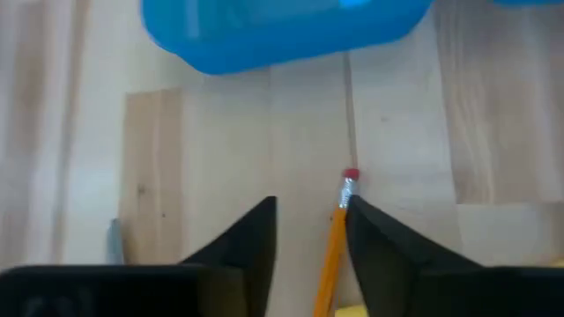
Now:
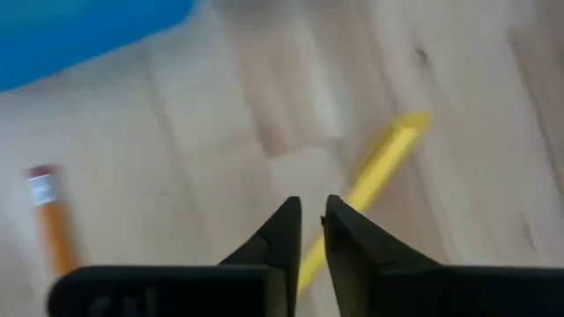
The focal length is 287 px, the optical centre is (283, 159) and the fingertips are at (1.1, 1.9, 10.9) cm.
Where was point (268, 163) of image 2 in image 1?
[456, 207]
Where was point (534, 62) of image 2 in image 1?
out of view
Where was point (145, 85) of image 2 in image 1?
[350, 95]
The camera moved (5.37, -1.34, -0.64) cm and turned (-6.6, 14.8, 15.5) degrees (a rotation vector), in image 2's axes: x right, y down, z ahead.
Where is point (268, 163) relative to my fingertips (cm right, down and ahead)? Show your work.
In image 1: (456, 207)
Lens distortion: small
Corrected for the turn = (456, 207) rotated by (6.6, -14.8, -15.5) degrees = (368, 137)
Parallax in x = 368 - 268 = 100 px
Pixels from centre = 368 - 283 = 85 px
Depth = (focal length * move right - pixels from centre * move ahead) / parallax = (287 * 5.37 - 85 * (-0.64)) / 100 = (1541.19 - (-54.4)) / 100 = 1595.59 / 100 = 16.0 cm
Right of the camera = (x - centre x) * depth / focal length = (268 - 283) * 16.0 / 287 = -0.8 cm
Down from the camera = (y - centre y) * depth / focal length = (163 - 159) * 16.0 / 287 = 0.2 cm
From the fingertips = (right, down, depth) - fingertips = (-0.8, 0.2, 16.0) - (1.1, 1.9, 10.9) = (-1.9, -1.7, 5.1) cm
Between the fingers? no
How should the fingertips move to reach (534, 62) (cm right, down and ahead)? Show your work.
In image 1: out of view, so can't triangulate
Depth by eye ≈ 16.4 cm
Right of the camera ≈ 14.6 cm
Down from the camera ≈ -5.6 cm
From the fingertips = (right, down, depth) - fingertips = (14.6, -5.6, 16.4) - (1.1, 1.9, 10.9) = (13.5, -7.5, 5.5) cm
Between the fingers? no
